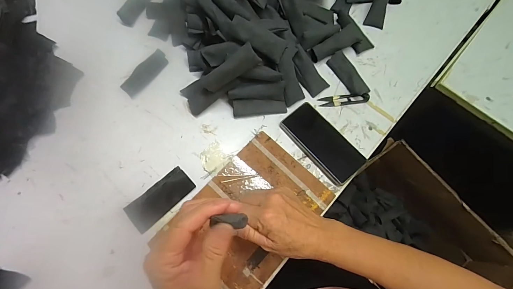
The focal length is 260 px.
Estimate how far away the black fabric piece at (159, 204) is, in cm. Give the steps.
Edge pixels: (131, 222), (188, 176)
Physical span ≈ 12.5 cm
Apparent span = √((188 − 131)² + (222 − 176)²) = 73 px
Distance from the camera = focal length × physical span / apparent span = 260 × 12.5 / 73 = 44.5 cm
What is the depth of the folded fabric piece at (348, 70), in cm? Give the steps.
Edge pixels: (332, 55), (363, 94)
Physical span ≈ 10.1 cm
Apparent span = √((363 − 332)² + (94 − 55)²) = 50 px
Distance from the camera = focal length × physical span / apparent span = 260 × 10.1 / 50 = 52.5 cm
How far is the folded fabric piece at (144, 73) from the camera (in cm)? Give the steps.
Edge pixels: (125, 92), (164, 53)
Physical span ≈ 11.0 cm
Apparent span = √((164 − 125)² + (92 − 53)²) = 55 px
Distance from the camera = focal length × physical span / apparent span = 260 × 11.0 / 55 = 52.0 cm
